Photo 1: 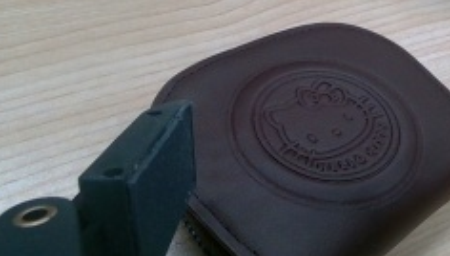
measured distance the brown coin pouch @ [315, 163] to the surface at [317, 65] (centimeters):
4.5
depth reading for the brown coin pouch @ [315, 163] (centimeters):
12.5
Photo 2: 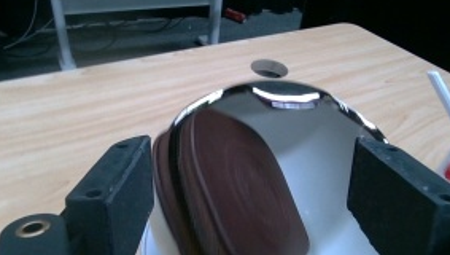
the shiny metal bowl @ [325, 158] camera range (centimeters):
22.4
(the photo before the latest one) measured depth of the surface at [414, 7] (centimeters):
22.5
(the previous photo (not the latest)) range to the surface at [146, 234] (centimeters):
7.5
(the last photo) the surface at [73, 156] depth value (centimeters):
29.5
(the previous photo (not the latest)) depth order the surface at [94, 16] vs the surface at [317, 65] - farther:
surface at [94, 16]
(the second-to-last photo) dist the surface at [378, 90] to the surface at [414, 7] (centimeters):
11.2
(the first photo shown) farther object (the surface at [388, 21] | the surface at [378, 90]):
surface at [388, 21]
